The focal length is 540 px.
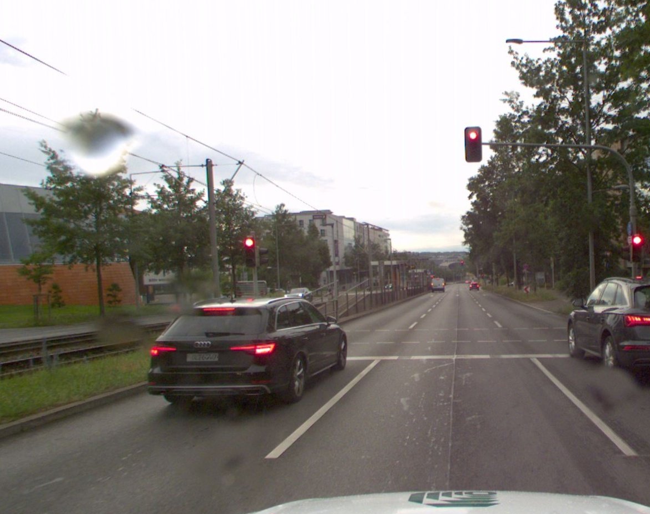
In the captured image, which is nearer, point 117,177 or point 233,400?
point 233,400

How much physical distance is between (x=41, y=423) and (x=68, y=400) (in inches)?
36.2

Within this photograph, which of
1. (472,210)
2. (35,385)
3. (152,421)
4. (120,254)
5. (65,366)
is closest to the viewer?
(152,421)

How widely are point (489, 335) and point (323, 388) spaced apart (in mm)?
8804

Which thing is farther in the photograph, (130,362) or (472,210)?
(472,210)

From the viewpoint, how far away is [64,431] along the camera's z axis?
664cm

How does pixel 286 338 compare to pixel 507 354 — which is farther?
pixel 507 354

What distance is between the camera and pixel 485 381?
26.4 ft

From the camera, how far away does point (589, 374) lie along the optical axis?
822 cm

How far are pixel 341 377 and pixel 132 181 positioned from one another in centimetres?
3996

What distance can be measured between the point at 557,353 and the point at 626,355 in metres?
4.02

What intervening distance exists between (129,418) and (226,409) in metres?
1.13

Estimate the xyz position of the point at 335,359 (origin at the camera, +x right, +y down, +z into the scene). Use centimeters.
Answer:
(27, 180, 969)

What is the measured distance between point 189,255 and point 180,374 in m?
47.8

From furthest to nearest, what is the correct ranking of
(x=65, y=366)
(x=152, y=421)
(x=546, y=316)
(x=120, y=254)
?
(x=120, y=254) > (x=546, y=316) > (x=65, y=366) > (x=152, y=421)

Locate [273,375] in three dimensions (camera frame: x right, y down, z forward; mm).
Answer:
(-545, 1451, 6884)

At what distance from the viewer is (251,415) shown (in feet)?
22.2

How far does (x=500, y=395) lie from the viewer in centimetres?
706

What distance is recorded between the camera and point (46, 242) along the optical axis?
45317mm

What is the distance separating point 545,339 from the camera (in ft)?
45.2

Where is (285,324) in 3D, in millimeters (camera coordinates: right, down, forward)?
(-438, 900, 7510)

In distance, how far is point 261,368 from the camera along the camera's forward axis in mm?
6842

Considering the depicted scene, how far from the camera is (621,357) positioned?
23.7 ft
